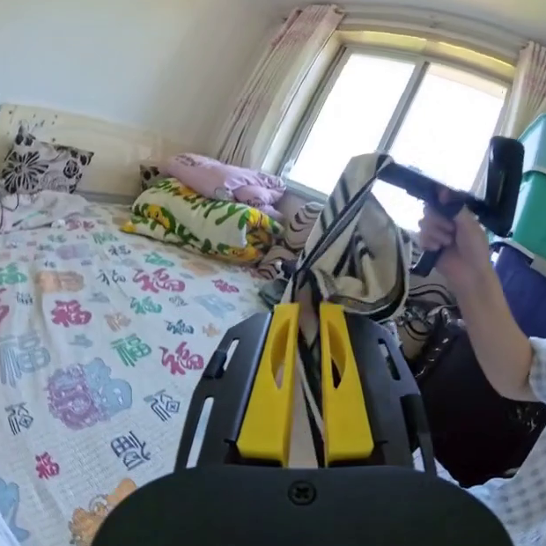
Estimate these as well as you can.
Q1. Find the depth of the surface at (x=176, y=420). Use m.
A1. 0.50 m.

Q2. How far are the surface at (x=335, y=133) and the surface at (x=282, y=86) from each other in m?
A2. 0.63 m.

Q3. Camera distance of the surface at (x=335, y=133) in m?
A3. 1.91 m.

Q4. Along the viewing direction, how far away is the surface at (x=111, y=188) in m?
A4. 1.86 m.

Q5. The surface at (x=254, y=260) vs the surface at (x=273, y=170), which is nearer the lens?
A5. The surface at (x=254, y=260).

